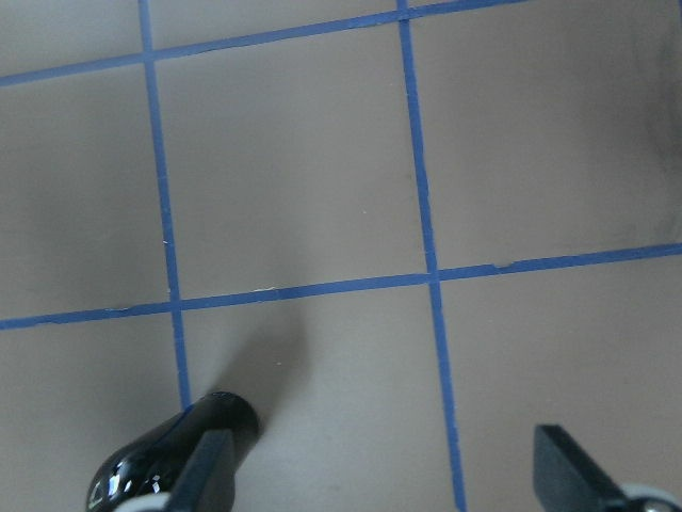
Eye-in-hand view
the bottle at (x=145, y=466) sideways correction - 5.4 inches left.
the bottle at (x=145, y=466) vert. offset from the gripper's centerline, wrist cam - 3.4 inches down.
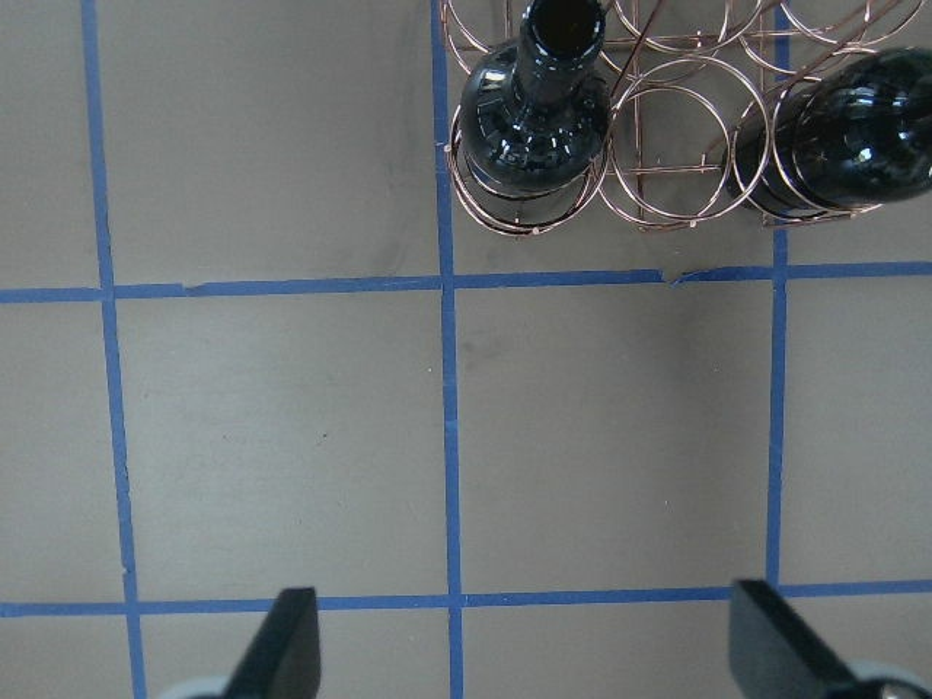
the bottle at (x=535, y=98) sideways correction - 0.5 inches right.
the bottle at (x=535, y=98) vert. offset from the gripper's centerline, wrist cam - 5.8 inches up.
